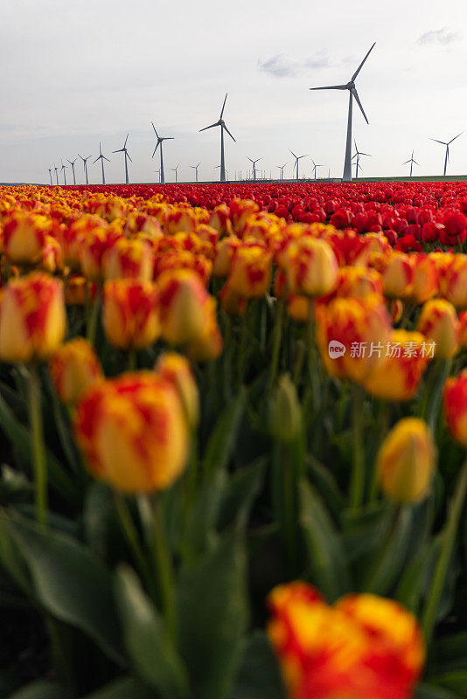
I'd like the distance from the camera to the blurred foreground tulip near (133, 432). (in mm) 414 millimetres
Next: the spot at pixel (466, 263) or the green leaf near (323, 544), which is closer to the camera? The green leaf near (323, 544)
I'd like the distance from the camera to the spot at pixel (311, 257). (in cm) 68.5 centimetres
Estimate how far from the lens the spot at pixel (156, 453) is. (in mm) 420 millimetres
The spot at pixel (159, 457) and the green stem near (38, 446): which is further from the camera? The green stem near (38, 446)
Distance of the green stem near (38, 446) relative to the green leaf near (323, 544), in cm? 19.8 centimetres
